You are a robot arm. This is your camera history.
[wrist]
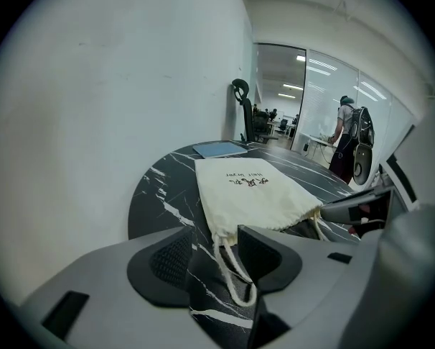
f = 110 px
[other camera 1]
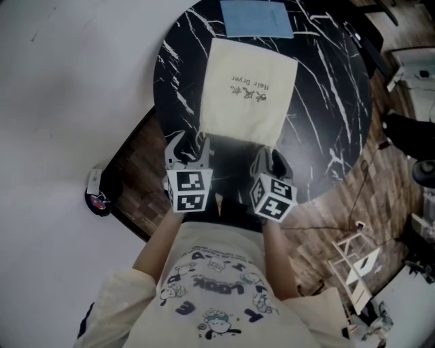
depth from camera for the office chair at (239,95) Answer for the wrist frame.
about 85.1 centimetres
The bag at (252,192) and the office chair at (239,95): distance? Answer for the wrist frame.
about 100.2 centimetres
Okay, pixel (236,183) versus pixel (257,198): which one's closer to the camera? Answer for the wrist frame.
pixel (257,198)
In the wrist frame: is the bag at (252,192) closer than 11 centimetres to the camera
no
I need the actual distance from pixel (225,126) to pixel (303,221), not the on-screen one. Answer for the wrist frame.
about 95.5 centimetres
